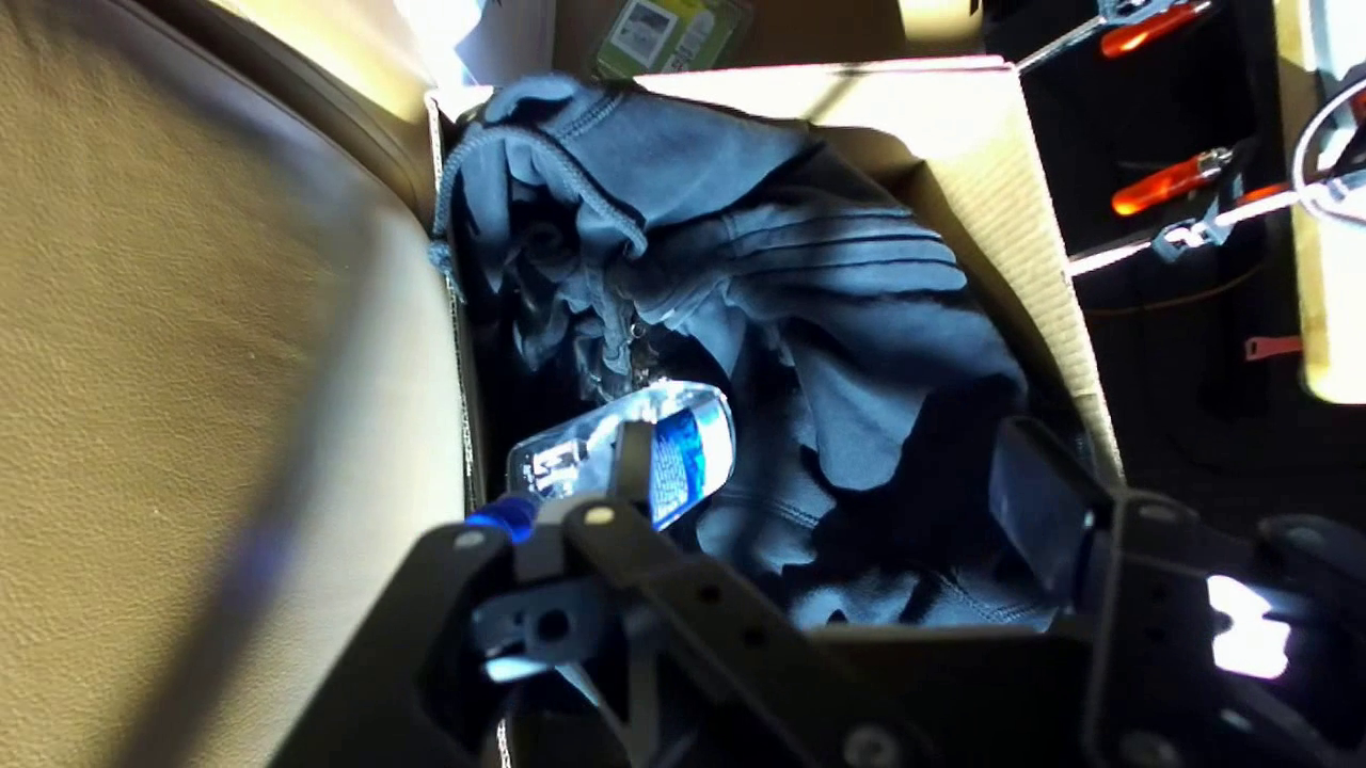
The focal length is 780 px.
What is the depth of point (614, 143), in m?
0.37
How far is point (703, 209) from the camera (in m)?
0.42
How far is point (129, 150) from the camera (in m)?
0.24
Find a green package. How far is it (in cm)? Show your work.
Location: (672, 37)
Endpoints: (604, 39), (736, 39)
Size in pixels = 736 - 604 = 132 px
Physical size: about 10.6 cm
Distance from the camera = focal length * physical size / size in pixels = 780 * 10.6 / 132 = 62.6 cm
